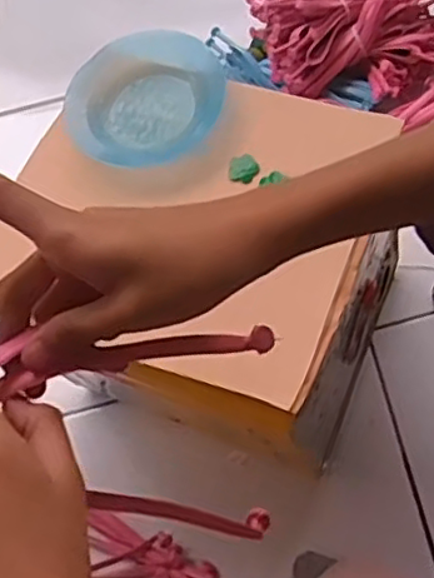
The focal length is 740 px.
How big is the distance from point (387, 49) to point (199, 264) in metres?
0.588

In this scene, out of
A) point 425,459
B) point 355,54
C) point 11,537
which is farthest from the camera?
point 355,54

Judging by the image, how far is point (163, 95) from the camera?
1.974ft

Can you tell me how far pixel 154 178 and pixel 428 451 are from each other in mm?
361

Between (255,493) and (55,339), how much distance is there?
44.4 cm

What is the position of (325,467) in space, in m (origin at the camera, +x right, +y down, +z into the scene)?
(0.101, 0.160, 0.696)

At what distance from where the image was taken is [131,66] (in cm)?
60.8

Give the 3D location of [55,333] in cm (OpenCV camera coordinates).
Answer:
(-6.5, 1.7, 32.0)

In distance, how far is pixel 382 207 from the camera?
317mm

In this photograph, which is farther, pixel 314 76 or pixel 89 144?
pixel 314 76

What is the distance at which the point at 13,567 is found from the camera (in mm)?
277

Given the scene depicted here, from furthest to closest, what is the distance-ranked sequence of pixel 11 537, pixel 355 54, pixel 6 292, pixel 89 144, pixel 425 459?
pixel 355 54 > pixel 425 459 > pixel 89 144 > pixel 6 292 > pixel 11 537

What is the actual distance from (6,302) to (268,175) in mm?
277

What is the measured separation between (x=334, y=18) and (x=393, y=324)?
345 mm

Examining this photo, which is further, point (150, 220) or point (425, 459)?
point (425, 459)

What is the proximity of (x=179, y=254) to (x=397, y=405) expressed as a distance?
46.6cm

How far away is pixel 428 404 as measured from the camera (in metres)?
0.708

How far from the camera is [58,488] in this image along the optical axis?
0.301 metres

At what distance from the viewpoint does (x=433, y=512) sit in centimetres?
67.5

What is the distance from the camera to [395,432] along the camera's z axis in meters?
0.706

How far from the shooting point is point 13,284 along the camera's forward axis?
12.98 inches

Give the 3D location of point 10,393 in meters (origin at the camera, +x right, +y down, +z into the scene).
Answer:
(-0.084, 0.041, 0.332)

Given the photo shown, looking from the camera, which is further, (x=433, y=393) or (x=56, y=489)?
(x=433, y=393)
